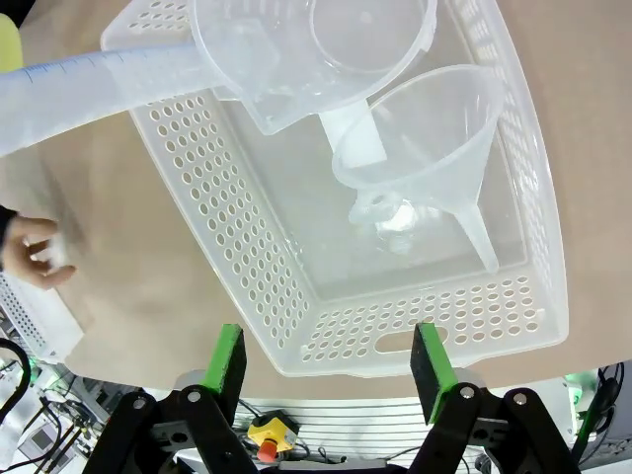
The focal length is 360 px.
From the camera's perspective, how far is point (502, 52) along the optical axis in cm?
12.8

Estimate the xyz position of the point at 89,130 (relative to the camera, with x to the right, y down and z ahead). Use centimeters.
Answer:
(-24.8, -12.2, 32.1)

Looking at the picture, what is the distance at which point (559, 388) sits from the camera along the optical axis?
40.1 centimetres

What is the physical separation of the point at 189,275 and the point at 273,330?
149 millimetres

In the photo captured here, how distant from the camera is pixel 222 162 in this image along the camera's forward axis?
10.12 inches

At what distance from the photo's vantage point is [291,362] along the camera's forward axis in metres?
0.274

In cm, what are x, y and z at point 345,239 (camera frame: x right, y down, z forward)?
(2.2, -0.3, 28.5)

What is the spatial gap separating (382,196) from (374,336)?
0.105 m

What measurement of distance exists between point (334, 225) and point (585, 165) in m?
0.197

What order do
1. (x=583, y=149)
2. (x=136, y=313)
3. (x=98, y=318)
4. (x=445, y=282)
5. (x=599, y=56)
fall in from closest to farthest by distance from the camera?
(x=599, y=56) → (x=583, y=149) → (x=445, y=282) → (x=136, y=313) → (x=98, y=318)

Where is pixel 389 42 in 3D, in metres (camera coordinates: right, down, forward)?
(0.047, -0.130, 0.203)

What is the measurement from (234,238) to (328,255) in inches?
3.28

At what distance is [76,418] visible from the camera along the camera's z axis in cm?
157.8

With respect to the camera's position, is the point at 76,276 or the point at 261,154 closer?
the point at 261,154

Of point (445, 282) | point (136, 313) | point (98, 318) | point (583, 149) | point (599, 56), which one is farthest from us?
point (98, 318)

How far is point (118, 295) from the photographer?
447mm

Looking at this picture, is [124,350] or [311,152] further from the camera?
[124,350]

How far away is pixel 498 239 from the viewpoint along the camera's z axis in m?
0.241

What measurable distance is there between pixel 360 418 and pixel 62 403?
1.871 meters

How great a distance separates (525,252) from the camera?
23.8 centimetres

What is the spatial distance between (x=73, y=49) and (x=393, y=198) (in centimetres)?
36.2

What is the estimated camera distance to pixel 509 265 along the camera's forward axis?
0.808 feet

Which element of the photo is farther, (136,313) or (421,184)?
(136,313)
